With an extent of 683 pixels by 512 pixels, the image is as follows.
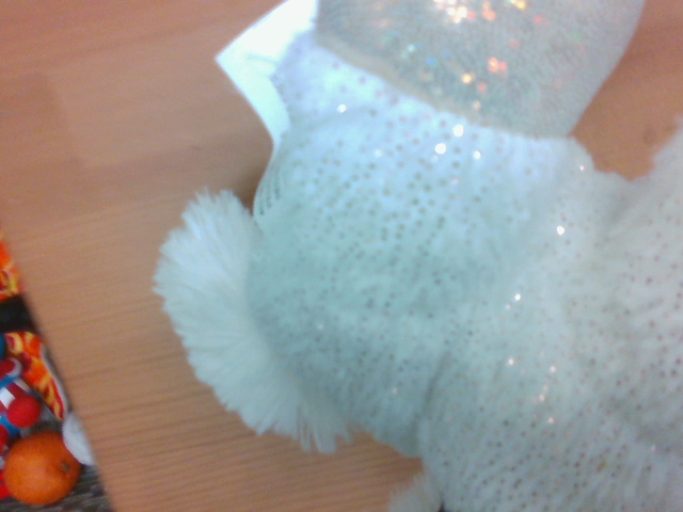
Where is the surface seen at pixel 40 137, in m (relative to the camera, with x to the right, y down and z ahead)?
(-0.084, -0.031, 0.182)

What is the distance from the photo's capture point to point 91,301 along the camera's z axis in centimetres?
19.4

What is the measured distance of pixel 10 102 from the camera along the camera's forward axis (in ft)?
0.590

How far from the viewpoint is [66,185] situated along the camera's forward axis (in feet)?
0.605

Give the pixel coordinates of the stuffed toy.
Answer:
(448,319)

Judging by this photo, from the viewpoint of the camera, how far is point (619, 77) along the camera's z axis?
174mm

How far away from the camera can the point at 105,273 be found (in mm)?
191

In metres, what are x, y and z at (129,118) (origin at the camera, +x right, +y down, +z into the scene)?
(-0.059, -0.036, 0.179)

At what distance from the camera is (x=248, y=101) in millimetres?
176

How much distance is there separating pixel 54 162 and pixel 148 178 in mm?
26

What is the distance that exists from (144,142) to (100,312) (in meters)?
0.053

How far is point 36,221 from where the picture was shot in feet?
0.615

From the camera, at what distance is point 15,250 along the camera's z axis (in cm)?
19.0

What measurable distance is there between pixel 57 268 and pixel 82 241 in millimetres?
12
